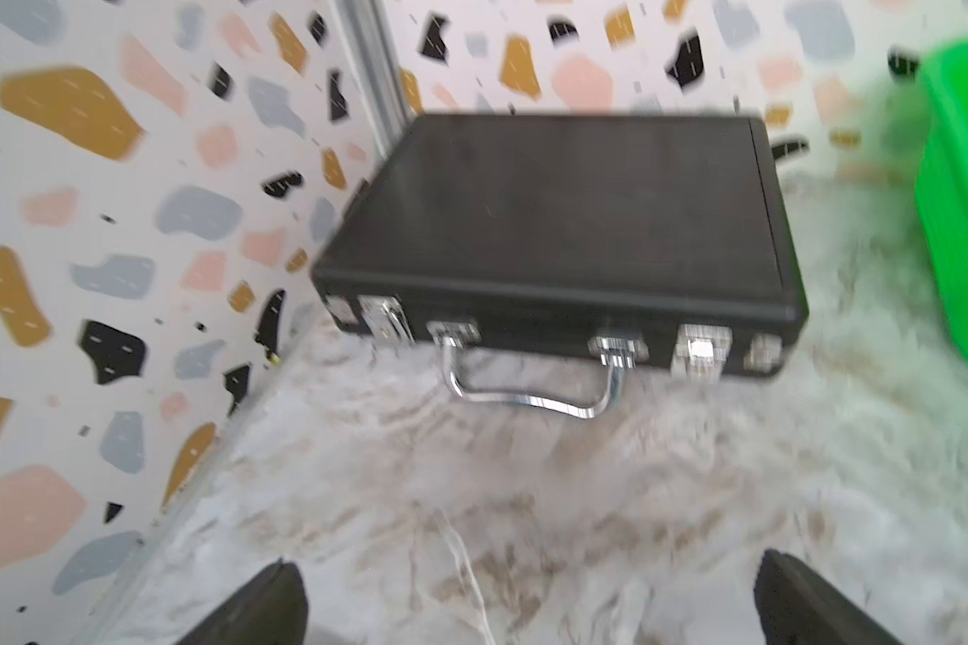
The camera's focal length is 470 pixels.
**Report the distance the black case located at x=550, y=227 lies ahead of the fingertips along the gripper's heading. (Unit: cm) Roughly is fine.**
23

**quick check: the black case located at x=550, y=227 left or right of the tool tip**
right

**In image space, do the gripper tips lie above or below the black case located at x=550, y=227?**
below

